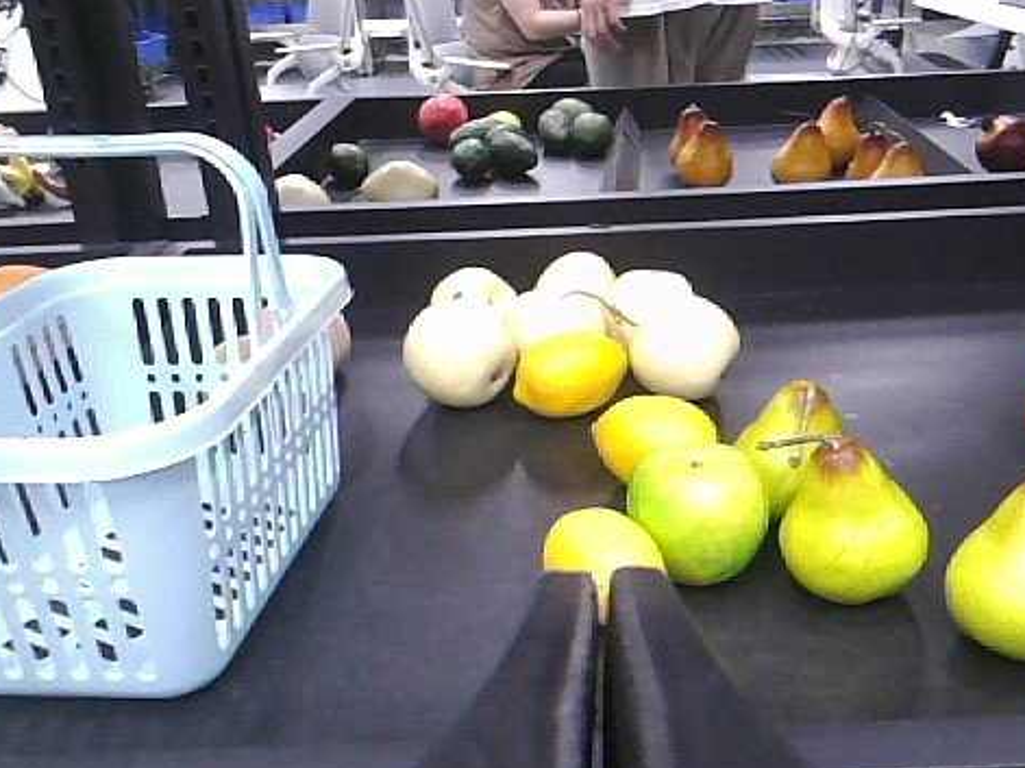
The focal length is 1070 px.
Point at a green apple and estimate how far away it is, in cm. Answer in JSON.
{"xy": [697, 499], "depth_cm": 57.9}
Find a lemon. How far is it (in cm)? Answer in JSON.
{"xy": [571, 370], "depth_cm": 79.2}
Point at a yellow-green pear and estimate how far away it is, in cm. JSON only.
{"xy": [851, 534], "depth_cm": 55.9}
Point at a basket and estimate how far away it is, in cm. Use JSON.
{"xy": [127, 588], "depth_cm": 49.5}
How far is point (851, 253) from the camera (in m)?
1.054
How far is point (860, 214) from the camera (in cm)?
105.7
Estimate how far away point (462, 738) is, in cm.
8.3
